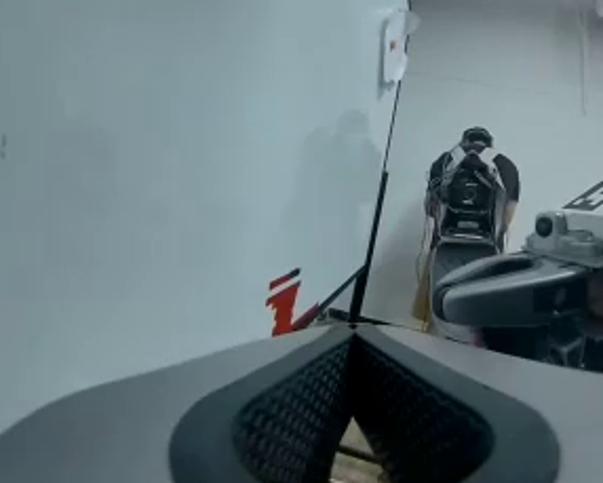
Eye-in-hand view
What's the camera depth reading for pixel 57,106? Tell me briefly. The camera is 5 in from pixel 57,106.
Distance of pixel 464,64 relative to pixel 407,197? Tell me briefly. Approximately 47 in.
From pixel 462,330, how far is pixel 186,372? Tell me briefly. About 7 in, straight-line.
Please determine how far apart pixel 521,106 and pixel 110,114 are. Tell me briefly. 108 in
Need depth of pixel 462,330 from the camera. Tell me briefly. 8 in or so.
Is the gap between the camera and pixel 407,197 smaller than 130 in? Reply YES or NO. YES
